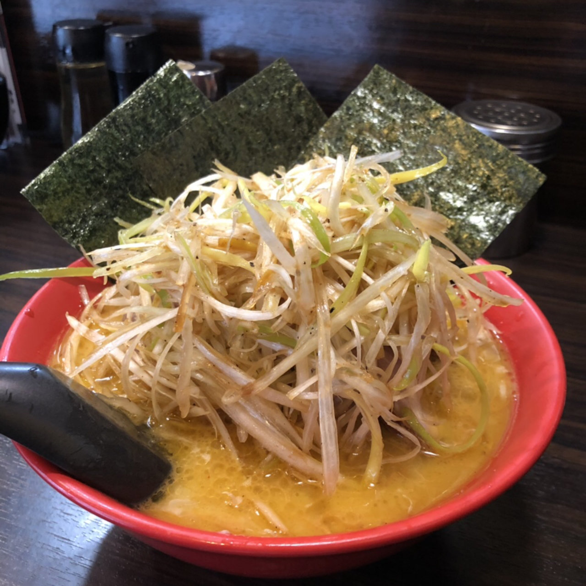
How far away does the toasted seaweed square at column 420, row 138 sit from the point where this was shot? 37.7cm from the camera.
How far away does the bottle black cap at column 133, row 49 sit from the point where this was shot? 47.5cm from the camera.
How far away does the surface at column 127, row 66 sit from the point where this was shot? 48.3cm from the camera.
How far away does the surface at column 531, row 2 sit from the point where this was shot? 43.1cm from the camera.
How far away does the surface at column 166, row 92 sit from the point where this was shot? 37.2cm from the camera.
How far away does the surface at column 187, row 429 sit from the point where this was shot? 30.5cm from the camera.
